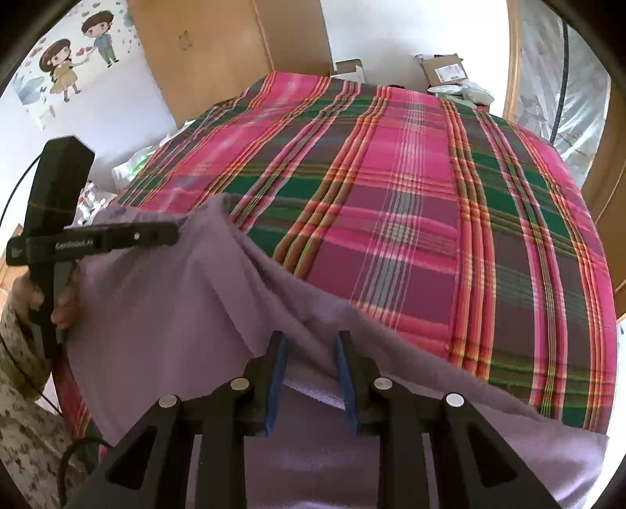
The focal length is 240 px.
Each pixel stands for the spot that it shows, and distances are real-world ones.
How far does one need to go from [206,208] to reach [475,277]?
226 mm

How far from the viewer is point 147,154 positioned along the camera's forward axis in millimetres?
630

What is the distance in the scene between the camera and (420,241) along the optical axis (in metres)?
0.16

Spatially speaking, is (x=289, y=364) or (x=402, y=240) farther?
(x=402, y=240)

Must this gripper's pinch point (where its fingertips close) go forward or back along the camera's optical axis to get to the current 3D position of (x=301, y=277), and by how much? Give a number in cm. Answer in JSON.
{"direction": "forward", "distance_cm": 3.2}

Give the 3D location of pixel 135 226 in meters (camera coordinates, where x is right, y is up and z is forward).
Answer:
(-0.148, 0.040, 0.161)

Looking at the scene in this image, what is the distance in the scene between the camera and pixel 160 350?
0.459 ft

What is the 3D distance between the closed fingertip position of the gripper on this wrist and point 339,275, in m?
0.05

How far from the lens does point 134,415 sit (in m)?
0.12

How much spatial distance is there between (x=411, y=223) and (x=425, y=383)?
11.8 cm

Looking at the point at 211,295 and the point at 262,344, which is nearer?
the point at 262,344

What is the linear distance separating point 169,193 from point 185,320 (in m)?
0.22

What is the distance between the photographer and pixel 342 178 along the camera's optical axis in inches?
8.51

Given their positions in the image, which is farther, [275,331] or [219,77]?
[219,77]

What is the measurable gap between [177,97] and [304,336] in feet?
4.82

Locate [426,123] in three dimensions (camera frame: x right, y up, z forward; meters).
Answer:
(0.166, 0.217, 0.268)

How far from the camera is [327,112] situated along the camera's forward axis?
1.080 feet

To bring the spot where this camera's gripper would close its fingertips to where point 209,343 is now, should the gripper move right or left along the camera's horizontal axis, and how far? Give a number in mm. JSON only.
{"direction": "left", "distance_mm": 64}

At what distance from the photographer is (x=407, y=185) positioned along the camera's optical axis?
0.648 feet

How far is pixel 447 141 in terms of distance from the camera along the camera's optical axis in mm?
235

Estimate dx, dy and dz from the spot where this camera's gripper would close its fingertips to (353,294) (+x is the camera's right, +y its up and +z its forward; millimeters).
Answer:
(26, 24, 19)

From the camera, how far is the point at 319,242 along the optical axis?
176 mm

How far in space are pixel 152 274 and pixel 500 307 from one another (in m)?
0.27

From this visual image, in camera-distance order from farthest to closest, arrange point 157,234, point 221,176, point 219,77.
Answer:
point 219,77 > point 221,176 > point 157,234

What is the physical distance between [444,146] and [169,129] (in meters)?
1.54

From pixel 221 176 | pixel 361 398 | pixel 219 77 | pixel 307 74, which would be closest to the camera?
pixel 361 398

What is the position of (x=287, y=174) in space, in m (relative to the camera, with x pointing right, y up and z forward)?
(-0.024, 0.104, 0.237)
